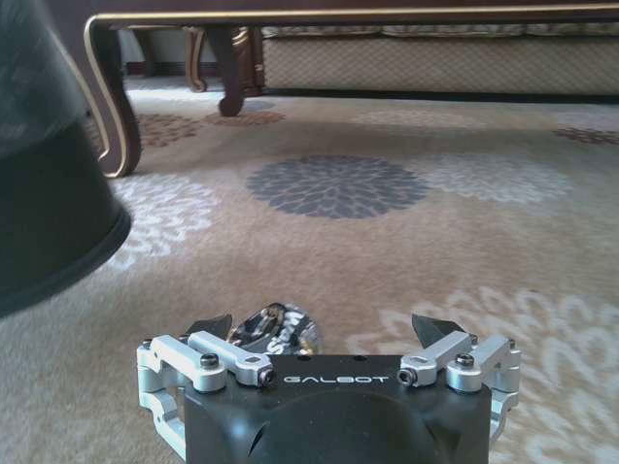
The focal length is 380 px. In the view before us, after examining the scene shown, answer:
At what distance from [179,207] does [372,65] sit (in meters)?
1.310

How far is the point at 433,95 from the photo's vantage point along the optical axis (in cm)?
175.7

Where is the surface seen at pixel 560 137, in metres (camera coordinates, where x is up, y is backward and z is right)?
(0.280, -1.123, 0.741)

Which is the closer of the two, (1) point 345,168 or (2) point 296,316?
(2) point 296,316

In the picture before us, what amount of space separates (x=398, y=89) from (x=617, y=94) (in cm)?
89.4

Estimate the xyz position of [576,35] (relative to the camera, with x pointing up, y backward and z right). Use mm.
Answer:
(786, -1520, 1065)

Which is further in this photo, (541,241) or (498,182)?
(498,182)

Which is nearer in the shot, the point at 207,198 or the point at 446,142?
the point at 207,198

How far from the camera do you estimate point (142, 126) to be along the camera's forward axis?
127.6 cm

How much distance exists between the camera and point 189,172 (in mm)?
860

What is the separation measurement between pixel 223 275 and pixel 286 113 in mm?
1102

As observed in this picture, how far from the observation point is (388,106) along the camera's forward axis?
1590mm

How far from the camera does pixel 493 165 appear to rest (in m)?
0.887

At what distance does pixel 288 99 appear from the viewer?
68.90 inches

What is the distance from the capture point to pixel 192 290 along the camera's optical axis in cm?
46.6

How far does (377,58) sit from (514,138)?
0.787m

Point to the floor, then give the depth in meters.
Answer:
[406, 243], 0.569 meters

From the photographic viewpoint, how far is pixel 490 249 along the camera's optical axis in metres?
0.550
